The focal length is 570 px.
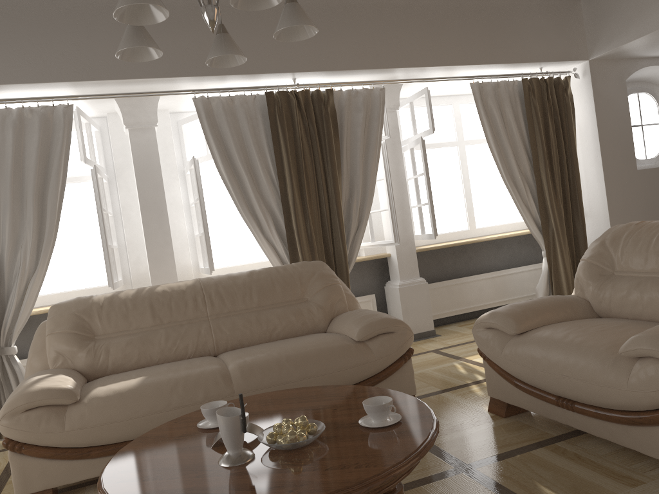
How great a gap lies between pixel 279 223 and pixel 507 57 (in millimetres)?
2468

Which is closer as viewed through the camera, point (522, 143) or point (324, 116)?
point (324, 116)

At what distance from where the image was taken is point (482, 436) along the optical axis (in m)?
2.73

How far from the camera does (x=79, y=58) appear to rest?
3802mm

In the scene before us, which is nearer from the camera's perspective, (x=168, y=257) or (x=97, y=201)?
(x=97, y=201)

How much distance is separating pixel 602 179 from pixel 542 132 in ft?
2.38

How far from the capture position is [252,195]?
433cm

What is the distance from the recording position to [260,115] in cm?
438

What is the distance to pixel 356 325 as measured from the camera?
324 centimetres

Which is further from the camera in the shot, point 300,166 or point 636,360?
point 300,166

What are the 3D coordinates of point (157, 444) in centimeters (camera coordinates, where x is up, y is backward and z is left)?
(-72, -208, 63)

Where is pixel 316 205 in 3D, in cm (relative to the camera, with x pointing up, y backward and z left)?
(33, -448, 10)

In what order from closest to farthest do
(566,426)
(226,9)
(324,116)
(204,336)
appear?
(566,426)
(204,336)
(226,9)
(324,116)

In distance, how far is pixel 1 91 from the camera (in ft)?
12.4

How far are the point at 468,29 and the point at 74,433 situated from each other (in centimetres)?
419

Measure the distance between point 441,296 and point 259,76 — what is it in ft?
8.93

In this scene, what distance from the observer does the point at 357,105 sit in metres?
4.66

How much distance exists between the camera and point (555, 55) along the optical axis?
511cm

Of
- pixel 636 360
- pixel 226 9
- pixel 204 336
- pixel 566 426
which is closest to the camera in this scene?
pixel 636 360

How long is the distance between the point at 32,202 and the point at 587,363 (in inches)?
137

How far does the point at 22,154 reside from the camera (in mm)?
3861

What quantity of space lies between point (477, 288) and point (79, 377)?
3895 millimetres

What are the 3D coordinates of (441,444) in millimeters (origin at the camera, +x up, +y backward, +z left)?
(-936, -2699, -531)
